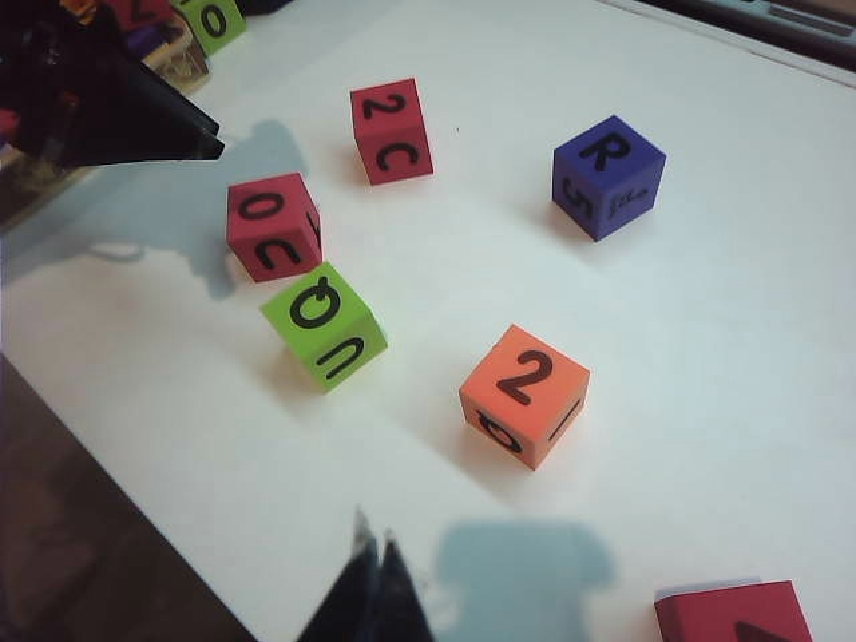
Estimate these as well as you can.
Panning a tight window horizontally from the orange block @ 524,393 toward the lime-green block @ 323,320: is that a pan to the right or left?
left

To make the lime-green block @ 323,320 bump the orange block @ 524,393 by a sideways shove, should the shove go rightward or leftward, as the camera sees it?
rightward

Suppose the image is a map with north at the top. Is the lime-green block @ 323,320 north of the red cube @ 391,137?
no

